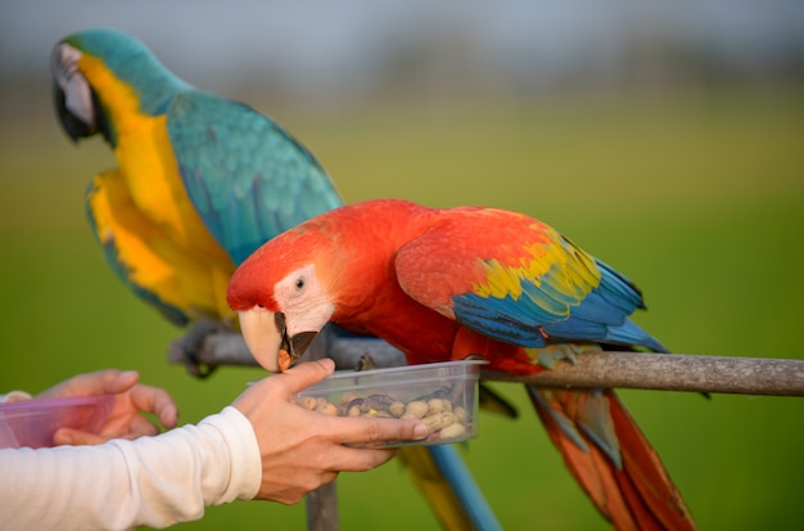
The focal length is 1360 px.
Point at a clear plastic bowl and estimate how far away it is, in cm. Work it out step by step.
Position in the image: (406, 397)
Edges: (297, 394), (477, 401)
Size in pixels = sqrt((477 - 297)**2 + (401 - 394)**2) = 180 px
Actual size ~ 15.5 cm
Distance from the camera = focal length * actual size / size in pixels = 1360 * 15.5 / 180 = 117.1 cm
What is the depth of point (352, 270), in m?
1.23
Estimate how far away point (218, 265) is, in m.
1.70
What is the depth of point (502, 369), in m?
1.31
